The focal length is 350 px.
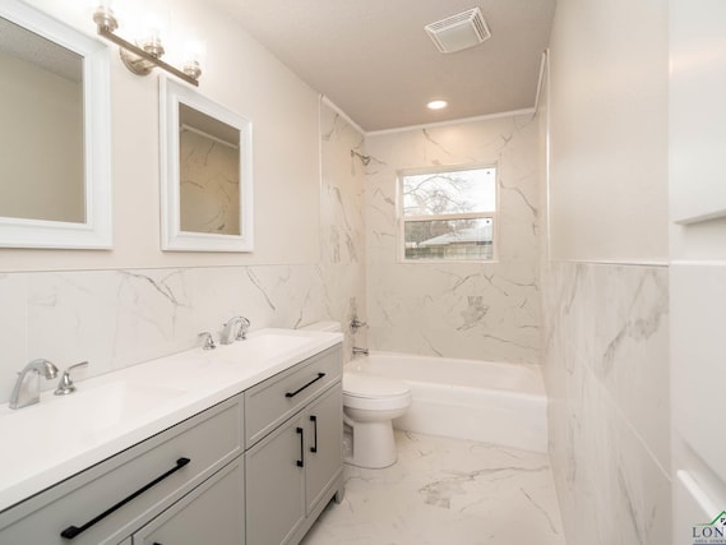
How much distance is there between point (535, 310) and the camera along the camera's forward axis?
10.0 feet

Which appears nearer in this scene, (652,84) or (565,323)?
(652,84)

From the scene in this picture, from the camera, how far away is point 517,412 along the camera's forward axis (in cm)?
242

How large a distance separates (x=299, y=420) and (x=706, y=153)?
1532 millimetres

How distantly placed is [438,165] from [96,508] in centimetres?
327

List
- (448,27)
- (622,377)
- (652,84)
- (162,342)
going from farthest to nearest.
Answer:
(448,27) > (162,342) > (622,377) > (652,84)

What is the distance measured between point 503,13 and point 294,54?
1.23 meters

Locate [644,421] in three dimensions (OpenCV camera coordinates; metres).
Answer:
(0.52, 0.28, 0.64)

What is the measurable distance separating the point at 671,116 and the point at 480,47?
80.6 inches

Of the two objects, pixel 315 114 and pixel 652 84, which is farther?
pixel 315 114

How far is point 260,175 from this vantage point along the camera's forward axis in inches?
83.7

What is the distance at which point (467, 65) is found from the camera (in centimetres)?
234

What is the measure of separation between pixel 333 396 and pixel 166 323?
0.86 metres

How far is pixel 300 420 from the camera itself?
5.07 ft

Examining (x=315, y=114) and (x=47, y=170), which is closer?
(x=47, y=170)

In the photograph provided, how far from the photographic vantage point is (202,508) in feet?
3.47

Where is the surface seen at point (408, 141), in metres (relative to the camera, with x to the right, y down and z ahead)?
(0.45, -1.28, 3.45)

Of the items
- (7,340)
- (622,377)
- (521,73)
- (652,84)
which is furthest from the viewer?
(521,73)

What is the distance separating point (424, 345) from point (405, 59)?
2386 millimetres

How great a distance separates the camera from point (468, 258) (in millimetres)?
3297

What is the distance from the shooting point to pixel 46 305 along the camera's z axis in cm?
114

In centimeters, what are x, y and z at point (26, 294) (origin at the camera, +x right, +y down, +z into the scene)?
(-102, 7, 110)

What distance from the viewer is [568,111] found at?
1.50 metres
